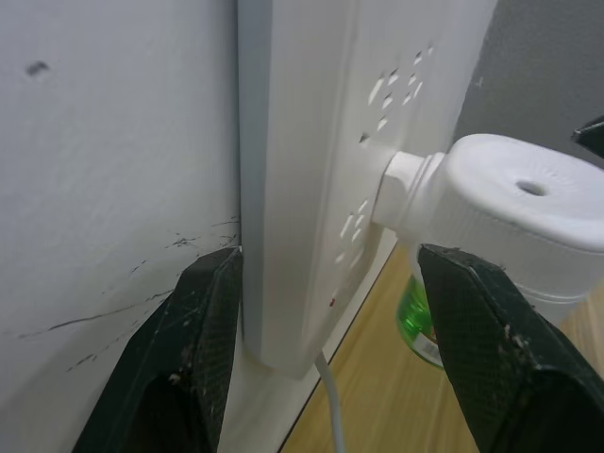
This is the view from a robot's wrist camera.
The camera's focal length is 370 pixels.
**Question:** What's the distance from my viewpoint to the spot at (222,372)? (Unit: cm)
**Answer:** ~7.5 cm

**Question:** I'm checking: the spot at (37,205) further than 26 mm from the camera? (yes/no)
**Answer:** yes

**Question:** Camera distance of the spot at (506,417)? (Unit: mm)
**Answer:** ~63 mm

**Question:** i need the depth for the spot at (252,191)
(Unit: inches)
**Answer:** ~3.9 in

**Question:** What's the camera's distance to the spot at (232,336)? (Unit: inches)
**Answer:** ~3.3 in

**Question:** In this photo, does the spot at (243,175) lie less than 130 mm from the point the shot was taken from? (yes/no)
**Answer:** yes

